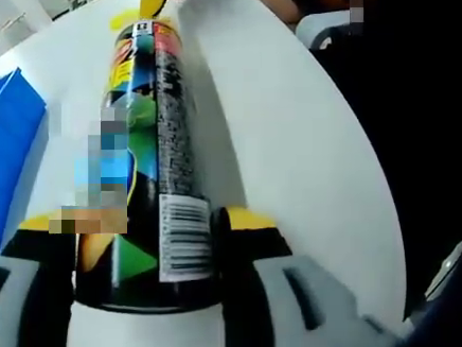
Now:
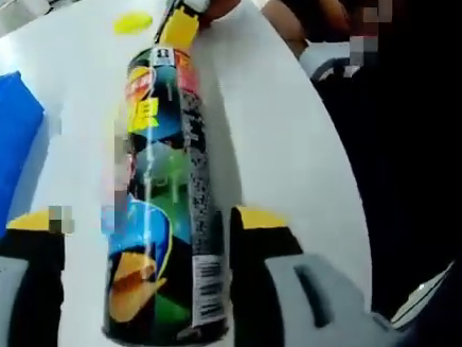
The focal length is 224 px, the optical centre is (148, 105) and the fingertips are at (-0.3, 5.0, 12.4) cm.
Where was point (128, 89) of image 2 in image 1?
[112, 61]
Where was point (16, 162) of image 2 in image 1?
[18, 155]
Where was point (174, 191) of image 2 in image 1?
[144, 131]
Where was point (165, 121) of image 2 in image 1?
[139, 76]
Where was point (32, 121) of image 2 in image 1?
[34, 116]
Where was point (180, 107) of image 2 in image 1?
[155, 64]
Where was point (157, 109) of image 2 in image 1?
[132, 68]
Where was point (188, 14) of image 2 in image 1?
out of view
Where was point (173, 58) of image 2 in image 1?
[151, 29]
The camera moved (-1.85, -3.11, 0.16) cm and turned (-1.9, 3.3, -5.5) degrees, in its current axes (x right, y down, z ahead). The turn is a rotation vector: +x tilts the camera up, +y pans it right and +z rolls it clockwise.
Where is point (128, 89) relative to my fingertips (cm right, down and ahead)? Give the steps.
Match in image 1: (112, 61)
Lens distortion: small
Without the rotation = (112, 61) rotated by (1.9, -3.3, 5.5) degrees = (103, 49)
Shift in y = 49 - 89 = -40 px
Pixels from centre = 49 - 105 = -56 px
Depth = (focal length × move down - pixels from centre × move ahead) / shift = (224 × (-3.11) - (-56) × 0.16) / (-40) = (-696.64 - (-8.96)) / (-40) = -687.68 / (-40) = 17.2 cm
Right of the camera = (x - centre x) × depth / focal length = (128 - 148) × 17.2 / 224 = -1.5 cm
Down from the camera = (y - centre y) × depth / focal length = (89 - 105) × 17.2 / 224 = -1.2 cm
Offset = (right, down, depth) - fingertips = (-1.5, -1.2, 17.2) - (-0.3, 5.0, 12.4) = (-1.2, -6.2, 4.8) cm
Would closing now pinch that exact spot? no
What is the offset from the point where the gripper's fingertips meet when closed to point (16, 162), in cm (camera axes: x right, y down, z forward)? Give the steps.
Match in image 1: (18, 155)
Lens distortion: too large to triangulate
Estimated depth ≈ 22.4 cm
Right of the camera ≈ -15.5 cm
Down from the camera ≈ 6.8 cm
Offset = (right, down, depth) - fingertips = (-15.5, 6.8, 22.4) - (-0.3, 5.0, 12.4) = (-15.2, 1.8, 10.0) cm
Would closing now pinch that exact spot? no
